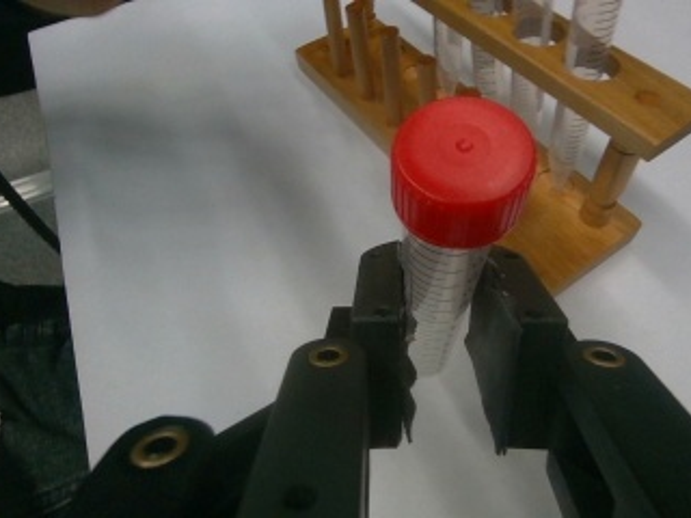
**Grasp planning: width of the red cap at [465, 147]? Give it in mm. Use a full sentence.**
Edge to edge, the red cap at [465, 147] spans 17 mm.

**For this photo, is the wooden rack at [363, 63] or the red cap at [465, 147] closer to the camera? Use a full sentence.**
Between the wooden rack at [363, 63] and the red cap at [465, 147], the lens is nearest to the red cap.

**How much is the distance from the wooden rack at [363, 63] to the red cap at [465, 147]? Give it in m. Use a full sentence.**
The 3D distance between the wooden rack at [363, 63] and the red cap at [465, 147] comes to 0.24 m.

